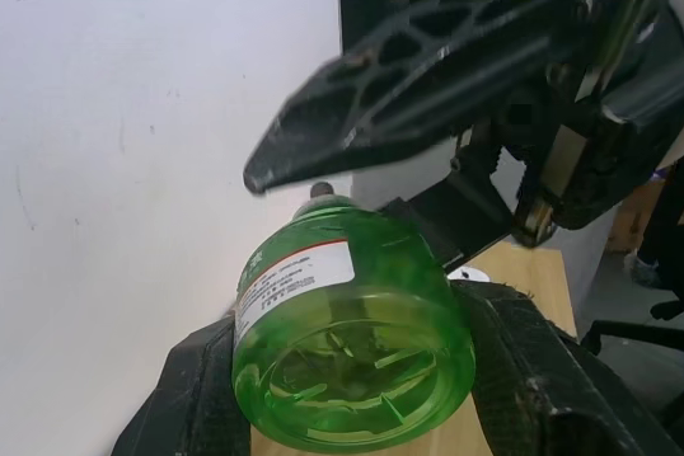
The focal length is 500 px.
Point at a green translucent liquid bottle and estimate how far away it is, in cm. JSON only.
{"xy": [354, 353], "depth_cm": 8.4}
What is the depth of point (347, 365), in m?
0.09
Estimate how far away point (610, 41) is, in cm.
9.1
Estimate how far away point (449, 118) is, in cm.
7.8
